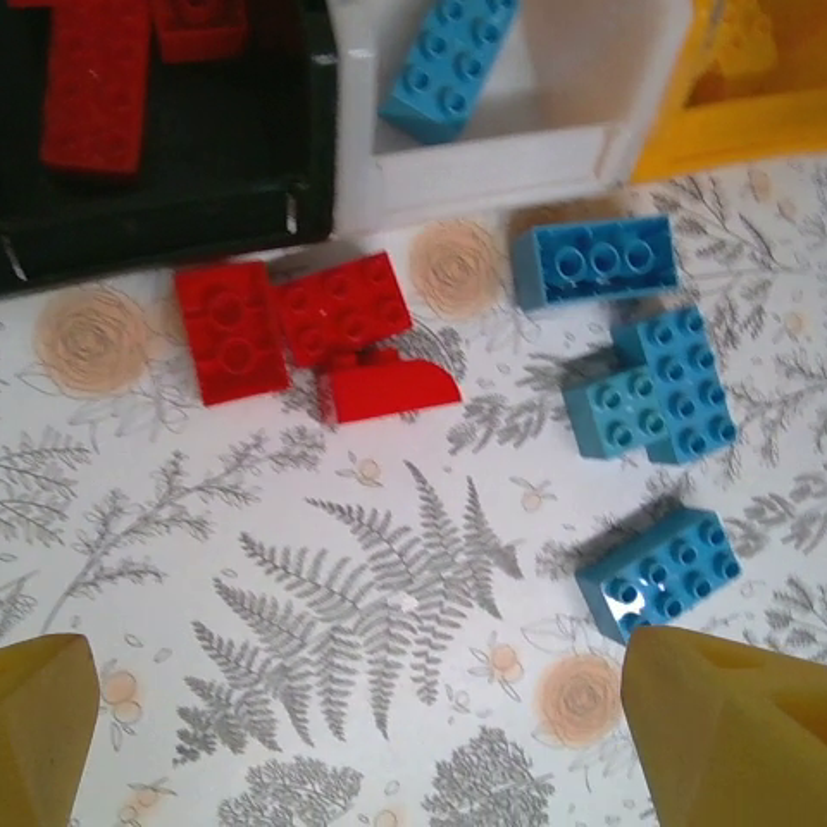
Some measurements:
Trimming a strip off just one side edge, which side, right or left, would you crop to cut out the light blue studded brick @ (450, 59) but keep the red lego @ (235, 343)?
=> Right.
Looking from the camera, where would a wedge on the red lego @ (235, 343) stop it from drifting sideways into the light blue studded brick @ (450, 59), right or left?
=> Right.
